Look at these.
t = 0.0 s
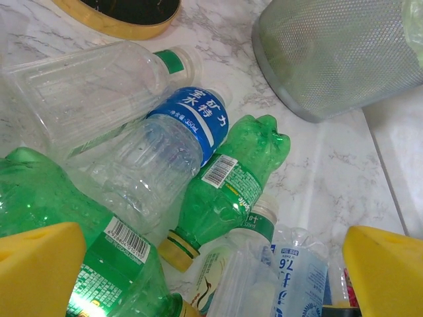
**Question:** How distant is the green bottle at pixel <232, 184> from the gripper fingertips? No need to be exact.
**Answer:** 118 millimetres

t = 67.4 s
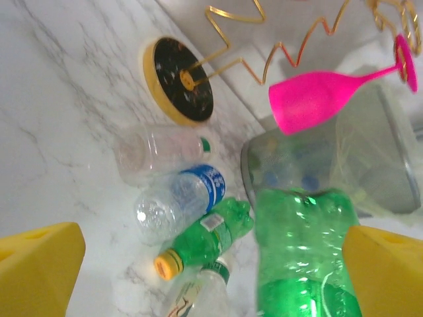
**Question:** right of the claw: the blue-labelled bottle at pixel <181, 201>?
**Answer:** No

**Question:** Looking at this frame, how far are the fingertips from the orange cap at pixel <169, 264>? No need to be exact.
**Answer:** 219 millimetres

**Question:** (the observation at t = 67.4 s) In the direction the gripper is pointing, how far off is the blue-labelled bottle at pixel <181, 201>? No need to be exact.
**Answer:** 156 millimetres

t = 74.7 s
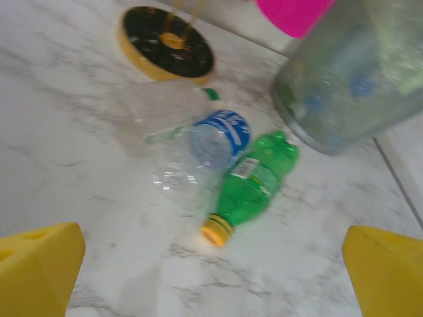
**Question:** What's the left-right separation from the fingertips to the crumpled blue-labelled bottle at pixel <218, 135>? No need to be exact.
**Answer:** Right 4 millimetres

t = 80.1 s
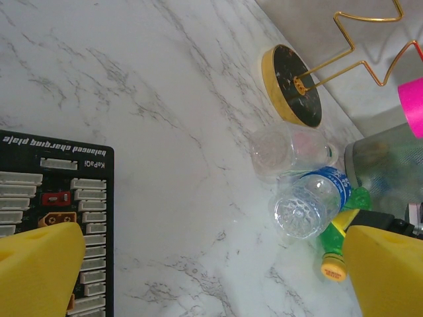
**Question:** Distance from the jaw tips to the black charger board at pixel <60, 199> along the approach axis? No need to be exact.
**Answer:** 48 millimetres

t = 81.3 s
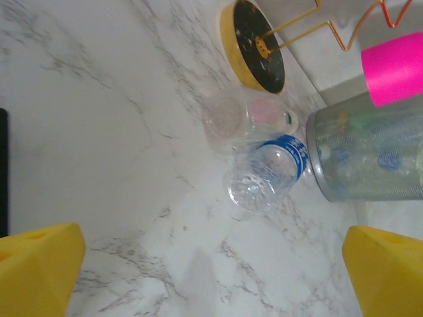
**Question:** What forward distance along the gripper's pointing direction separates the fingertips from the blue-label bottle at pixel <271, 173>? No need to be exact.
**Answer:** 160 millimetres

